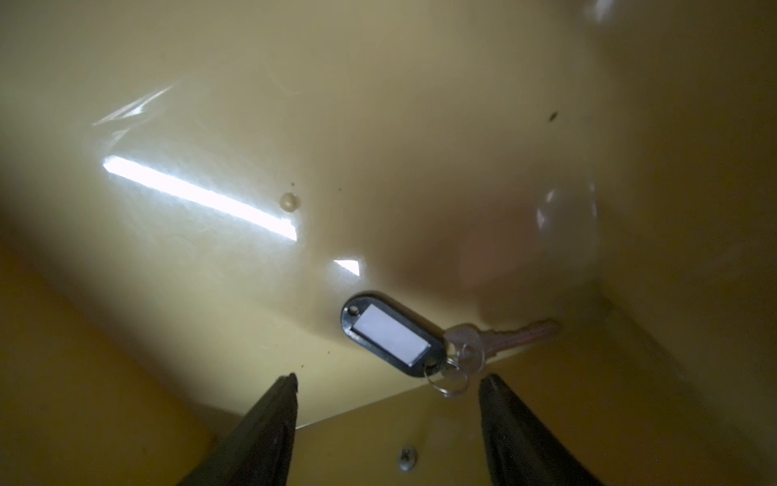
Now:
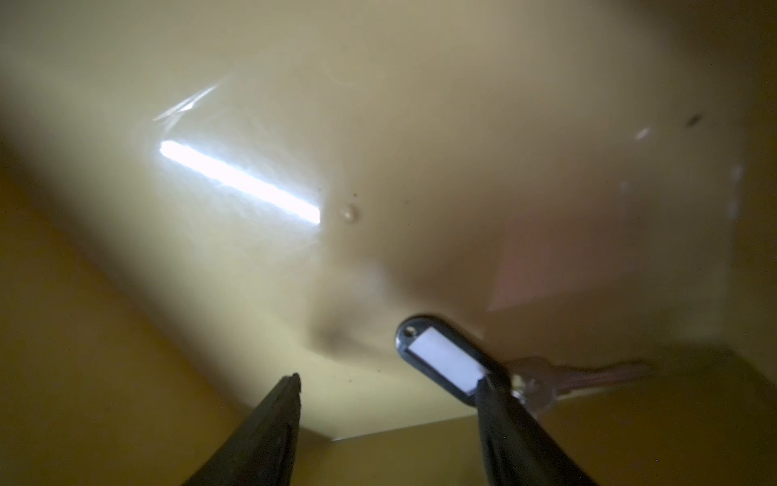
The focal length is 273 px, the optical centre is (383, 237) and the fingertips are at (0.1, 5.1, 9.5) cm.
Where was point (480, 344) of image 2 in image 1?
[417, 317]
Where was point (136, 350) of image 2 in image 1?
[71, 350]
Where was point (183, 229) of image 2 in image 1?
[126, 224]
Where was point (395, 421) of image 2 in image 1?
[349, 402]
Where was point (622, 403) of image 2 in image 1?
[535, 357]
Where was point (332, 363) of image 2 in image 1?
[283, 350]
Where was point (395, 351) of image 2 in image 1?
[342, 331]
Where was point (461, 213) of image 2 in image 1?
[389, 197]
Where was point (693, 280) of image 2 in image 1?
[576, 247]
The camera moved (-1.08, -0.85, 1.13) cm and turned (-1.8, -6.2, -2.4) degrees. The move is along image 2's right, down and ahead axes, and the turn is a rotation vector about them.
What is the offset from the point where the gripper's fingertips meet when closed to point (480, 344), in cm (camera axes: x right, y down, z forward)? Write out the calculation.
Same point in image 1: (417, 317)
Lens distortion: small
Without the rotation = (417, 317) rotated by (1.8, 6.2, 2.4) degrees = (444, 311)
Shift in x = 444 - 480 = -36 px
Pixels from centre = 444 - 383 = 61 px
Depth = (focal length * move right - pixels from centre * move ahead) / shift = (273 * (-1.08) - 61 * 1.13) / (-36) = (-294.84 - 68.93) / (-36) = -363.77 / (-36) = 10.1 cm
Right of the camera ≈ 3.6 cm
Down from the camera ≈ 3.7 cm
Offset = (right, down, depth) - fingertips = (3.6, 3.7, 10.1) - (0.1, 5.1, 9.5) = (3.5, -1.4, 0.6) cm
Would closing now pinch that exact spot? maybe
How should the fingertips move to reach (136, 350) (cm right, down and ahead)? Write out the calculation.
Same point in image 1: (71, 350)
Lens distortion: small
Without the rotation = (71, 350) rotated by (1.8, 6.2, 2.4) degrees = (131, 318)
Shift in y = 318 - 350 = -32 px
Pixels from centre = 318 - 237 = 81 px
Depth = (focal length * move down - pixels from centre * move ahead) / shift = (273 * (-0.85) - 81 * 1.13) / (-32) = (-232.05 - 91.53) / (-32) = -323.58 / (-32) = 10.1 cm
Right of the camera ≈ -9.2 cm
Down from the camera ≈ 3.9 cm
Offset = (right, down, depth) - fingertips = (-9.2, 3.9, 10.1) - (0.1, 5.1, 9.5) = (-9.3, -1.2, 0.6) cm
Would closing now pinch that exact spot? no
